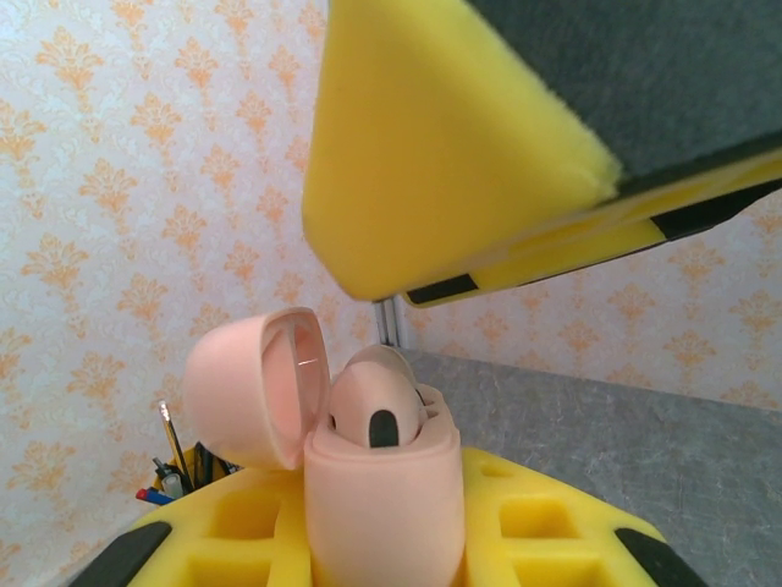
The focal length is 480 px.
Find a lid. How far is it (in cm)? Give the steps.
Position in the image: (257, 373)
Opposite edges: (256, 317), (256, 466)
Size in the image = 466 − 317 = 149 px
Real size ≈ 1.9 cm
Depth = focal length × real size ÷ size in the image = 480 × 1.9 ÷ 149 = 6.1 cm
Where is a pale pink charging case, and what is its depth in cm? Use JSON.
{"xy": [384, 506], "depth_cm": 5.2}
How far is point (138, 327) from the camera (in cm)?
53.6
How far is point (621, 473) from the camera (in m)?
0.487
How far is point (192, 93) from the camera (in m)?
0.568
